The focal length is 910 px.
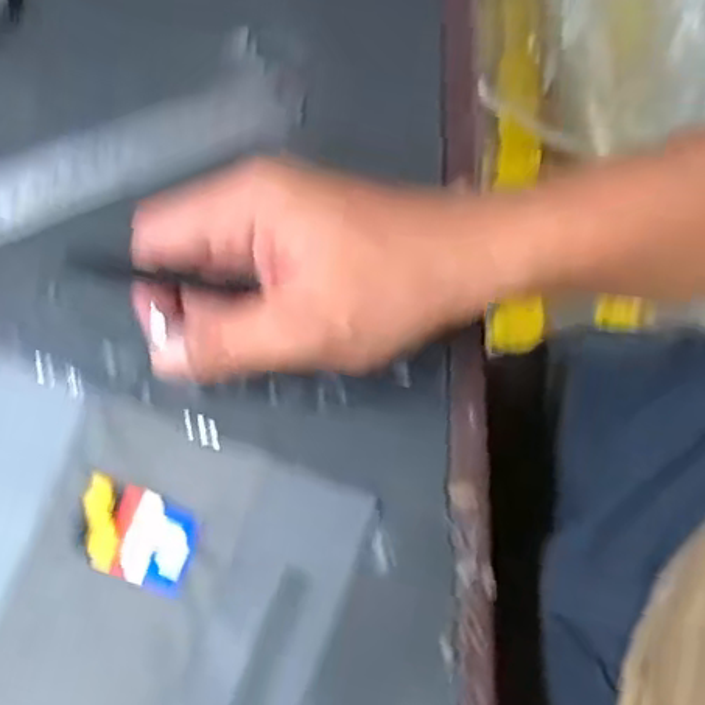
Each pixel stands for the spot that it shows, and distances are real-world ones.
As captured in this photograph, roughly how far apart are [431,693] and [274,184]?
20.6 cm

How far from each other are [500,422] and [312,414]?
0.12 m

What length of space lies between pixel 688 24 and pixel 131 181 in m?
1.13

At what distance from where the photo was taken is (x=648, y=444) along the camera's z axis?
1.527 feet

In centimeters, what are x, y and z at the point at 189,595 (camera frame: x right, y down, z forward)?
(-6.6, 9.9, 35.9)

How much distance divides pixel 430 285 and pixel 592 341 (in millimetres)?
177

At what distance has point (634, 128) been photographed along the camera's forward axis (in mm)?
1289

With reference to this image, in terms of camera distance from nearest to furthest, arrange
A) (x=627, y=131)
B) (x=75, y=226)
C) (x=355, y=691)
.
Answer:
1. (x=355, y=691)
2. (x=75, y=226)
3. (x=627, y=131)

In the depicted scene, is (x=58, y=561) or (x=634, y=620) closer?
(x=58, y=561)

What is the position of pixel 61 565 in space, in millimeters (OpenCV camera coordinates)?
(-120, 88, 360)

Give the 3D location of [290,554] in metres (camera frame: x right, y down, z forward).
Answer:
(-0.026, 0.083, 0.368)

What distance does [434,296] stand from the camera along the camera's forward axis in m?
0.34

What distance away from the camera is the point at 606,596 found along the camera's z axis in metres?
0.44

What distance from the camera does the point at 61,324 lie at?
1.267 ft

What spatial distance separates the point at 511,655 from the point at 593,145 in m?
0.96

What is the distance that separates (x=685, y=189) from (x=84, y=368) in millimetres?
241

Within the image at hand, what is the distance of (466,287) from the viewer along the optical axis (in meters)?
0.34

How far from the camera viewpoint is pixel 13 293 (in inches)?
15.40

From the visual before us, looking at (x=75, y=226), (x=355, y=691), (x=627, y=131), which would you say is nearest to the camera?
(x=355, y=691)

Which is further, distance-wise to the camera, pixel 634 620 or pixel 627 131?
pixel 627 131

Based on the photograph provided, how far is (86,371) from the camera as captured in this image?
1.236 ft

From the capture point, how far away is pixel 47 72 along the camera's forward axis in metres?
0.42

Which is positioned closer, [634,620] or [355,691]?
[355,691]
